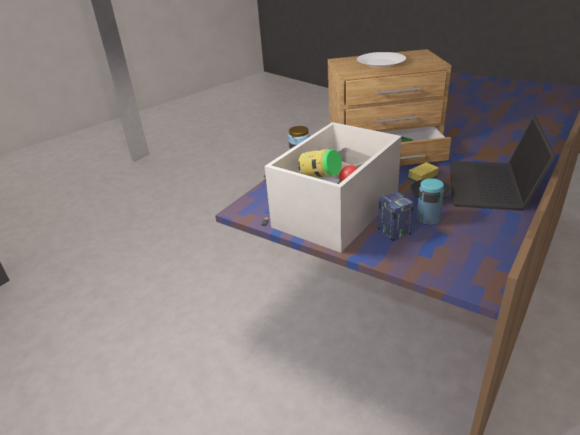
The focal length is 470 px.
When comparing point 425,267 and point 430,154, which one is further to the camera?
point 430,154

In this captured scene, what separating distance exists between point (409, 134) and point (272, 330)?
107.5 cm

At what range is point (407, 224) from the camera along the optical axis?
1.41m

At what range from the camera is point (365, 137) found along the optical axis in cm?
158.8

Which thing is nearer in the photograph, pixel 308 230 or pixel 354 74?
pixel 308 230

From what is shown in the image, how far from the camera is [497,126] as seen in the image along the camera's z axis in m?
2.06

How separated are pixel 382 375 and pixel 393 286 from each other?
555 mm

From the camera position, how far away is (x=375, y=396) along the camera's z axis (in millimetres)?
1875

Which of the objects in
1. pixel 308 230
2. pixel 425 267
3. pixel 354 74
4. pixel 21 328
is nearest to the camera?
pixel 425 267

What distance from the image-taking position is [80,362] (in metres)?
2.12

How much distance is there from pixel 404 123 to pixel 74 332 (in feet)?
5.90

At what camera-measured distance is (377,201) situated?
1.50 metres

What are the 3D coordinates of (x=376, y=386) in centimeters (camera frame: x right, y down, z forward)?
(35.1, 68.2, 191.7)

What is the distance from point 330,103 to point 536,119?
76.2 centimetres

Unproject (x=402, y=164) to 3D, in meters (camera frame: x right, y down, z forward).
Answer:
(0.422, -0.201, 1.783)

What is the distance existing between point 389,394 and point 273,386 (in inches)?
18.43

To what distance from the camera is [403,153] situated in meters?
1.76

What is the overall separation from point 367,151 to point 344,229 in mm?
374

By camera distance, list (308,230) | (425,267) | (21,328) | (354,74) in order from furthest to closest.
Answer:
(21,328), (354,74), (308,230), (425,267)

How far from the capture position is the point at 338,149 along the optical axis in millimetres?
1680

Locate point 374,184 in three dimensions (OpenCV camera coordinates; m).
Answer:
(0.258, -0.101, 1.449)

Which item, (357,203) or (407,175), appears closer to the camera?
(357,203)

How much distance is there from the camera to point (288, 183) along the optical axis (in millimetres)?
1380
